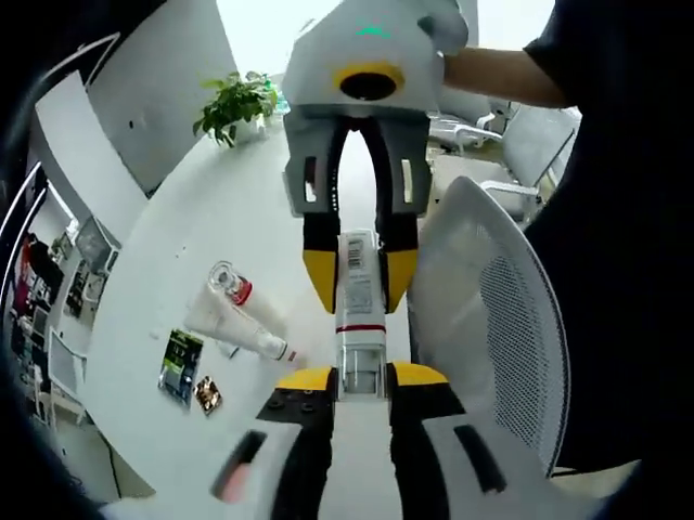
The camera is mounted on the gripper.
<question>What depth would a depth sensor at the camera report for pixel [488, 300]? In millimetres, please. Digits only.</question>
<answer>242</answer>
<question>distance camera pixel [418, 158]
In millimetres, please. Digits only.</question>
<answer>124</answer>
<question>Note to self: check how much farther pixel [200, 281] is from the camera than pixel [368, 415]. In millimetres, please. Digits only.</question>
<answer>183</answer>
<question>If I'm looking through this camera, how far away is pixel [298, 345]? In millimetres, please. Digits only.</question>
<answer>354</answer>
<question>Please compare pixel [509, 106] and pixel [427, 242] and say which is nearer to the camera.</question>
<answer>pixel [427, 242]</answer>
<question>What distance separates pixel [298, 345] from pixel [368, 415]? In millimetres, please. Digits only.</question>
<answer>160</answer>
